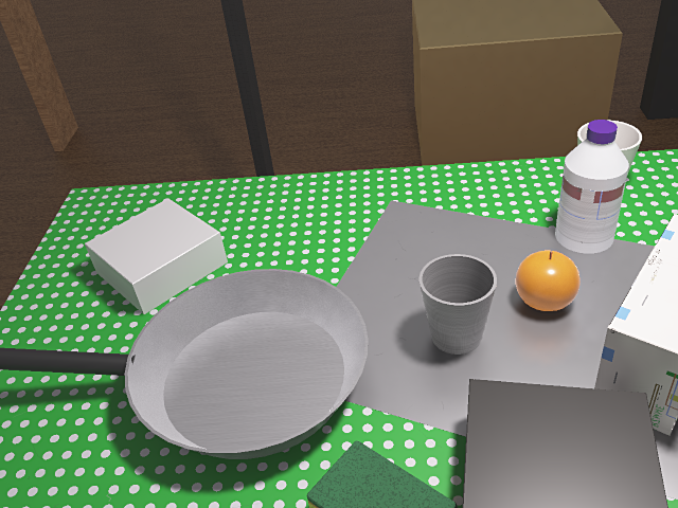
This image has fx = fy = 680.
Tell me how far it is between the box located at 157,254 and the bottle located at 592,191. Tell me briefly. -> About 498 mm, straight-line.
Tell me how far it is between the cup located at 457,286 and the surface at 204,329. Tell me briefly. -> About 280 mm, straight-line.
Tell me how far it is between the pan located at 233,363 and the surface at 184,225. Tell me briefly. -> About 209 mm, straight-line.
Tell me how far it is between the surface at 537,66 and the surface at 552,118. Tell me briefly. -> About 219 mm, straight-line.
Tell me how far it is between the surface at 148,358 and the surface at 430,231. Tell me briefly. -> About 376 mm, straight-line.
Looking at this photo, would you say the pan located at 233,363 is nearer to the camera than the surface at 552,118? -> yes
